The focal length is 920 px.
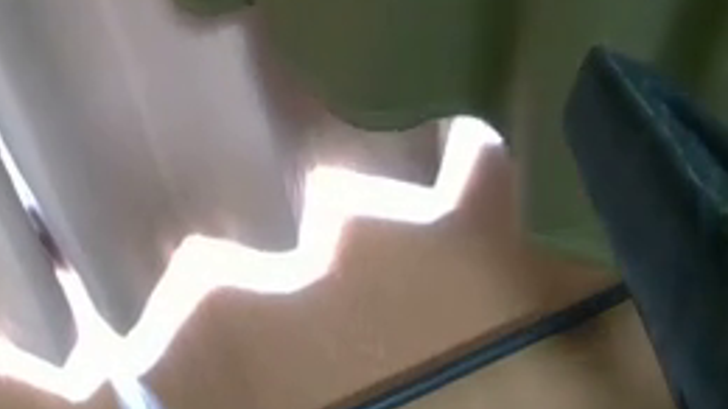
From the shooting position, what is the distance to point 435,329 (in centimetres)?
91.6

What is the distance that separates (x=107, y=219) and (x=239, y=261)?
16.9 cm

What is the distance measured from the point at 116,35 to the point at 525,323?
496mm

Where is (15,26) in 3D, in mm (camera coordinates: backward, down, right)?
(-570, -118, -231)

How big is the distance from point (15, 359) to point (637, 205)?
76.9cm

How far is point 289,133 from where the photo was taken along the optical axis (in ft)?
2.614

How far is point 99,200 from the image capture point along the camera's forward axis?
0.731 m

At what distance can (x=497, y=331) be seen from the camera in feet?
3.017

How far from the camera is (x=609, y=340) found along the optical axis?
3.027ft

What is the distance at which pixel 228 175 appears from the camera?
2.581ft

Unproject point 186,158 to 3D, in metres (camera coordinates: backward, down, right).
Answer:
(-0.753, -0.039, -0.150)

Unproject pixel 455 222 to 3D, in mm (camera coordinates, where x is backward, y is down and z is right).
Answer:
(-985, 17, 88)

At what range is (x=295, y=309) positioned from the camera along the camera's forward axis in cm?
92.5

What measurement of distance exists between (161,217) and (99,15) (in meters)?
0.238

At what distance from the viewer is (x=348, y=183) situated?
0.908m

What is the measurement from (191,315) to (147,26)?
371 millimetres

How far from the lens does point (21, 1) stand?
56.0 cm
